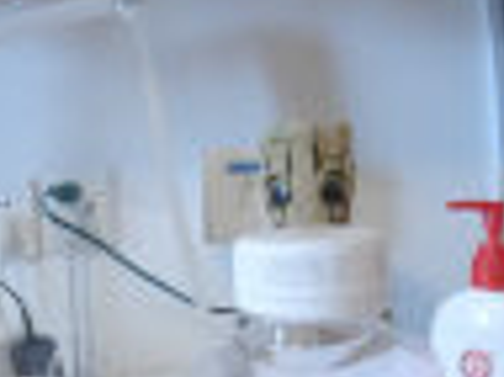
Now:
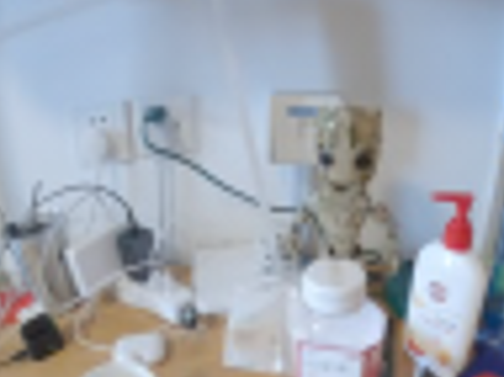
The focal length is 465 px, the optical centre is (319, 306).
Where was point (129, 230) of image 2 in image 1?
[26, 338]
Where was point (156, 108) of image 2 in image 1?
[67, 185]
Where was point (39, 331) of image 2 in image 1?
out of view
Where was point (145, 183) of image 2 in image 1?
[55, 287]
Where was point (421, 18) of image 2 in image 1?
[383, 57]
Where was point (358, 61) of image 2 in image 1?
[312, 112]
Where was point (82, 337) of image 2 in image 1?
out of view
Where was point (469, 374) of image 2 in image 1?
out of view
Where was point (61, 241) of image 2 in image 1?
out of view
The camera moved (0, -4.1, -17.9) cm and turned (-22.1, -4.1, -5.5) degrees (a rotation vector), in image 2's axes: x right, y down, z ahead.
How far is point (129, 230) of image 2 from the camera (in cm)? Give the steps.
Match in image 1: (26, 338)
Lens distortion: too large to triangulate
Depth by eye: about 52.9 cm
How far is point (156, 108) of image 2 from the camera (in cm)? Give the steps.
Match in image 1: (67, 185)
Lens distortion: too large to triangulate
Depth by eye: about 51.5 cm
